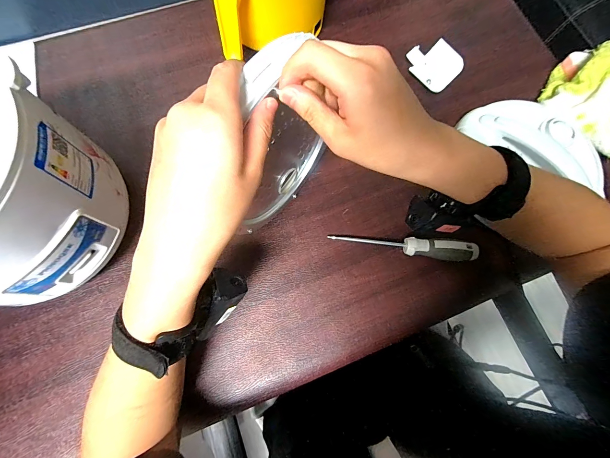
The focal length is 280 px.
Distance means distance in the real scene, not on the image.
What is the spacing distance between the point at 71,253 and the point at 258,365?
0.23m

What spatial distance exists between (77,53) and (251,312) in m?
0.48

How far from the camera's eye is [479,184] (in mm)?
220

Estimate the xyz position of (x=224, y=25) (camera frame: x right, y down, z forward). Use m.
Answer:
(-0.105, -0.266, 0.367)

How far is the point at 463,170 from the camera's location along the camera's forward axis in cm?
21.3

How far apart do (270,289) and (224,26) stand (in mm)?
349

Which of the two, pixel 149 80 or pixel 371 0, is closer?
pixel 149 80

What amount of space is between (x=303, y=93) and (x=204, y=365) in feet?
1.03

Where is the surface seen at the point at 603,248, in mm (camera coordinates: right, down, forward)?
(272, 18, 259)

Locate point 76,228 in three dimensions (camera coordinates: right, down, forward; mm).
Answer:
(-212, 0, 259)

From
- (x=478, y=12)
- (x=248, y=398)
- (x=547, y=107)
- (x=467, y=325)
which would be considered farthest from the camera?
(x=467, y=325)

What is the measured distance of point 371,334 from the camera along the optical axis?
34.9cm

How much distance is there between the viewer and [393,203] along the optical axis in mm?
385

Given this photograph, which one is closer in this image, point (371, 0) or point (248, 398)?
point (248, 398)

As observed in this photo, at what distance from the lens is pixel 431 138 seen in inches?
8.01

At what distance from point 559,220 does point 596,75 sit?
1.022ft

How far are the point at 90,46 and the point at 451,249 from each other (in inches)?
24.27

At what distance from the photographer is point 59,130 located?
0.823ft

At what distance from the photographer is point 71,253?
0.27m

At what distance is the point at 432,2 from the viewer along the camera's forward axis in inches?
19.98

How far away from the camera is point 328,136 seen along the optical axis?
0.20 m

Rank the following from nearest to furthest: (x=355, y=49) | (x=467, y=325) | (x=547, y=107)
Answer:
(x=355, y=49), (x=547, y=107), (x=467, y=325)
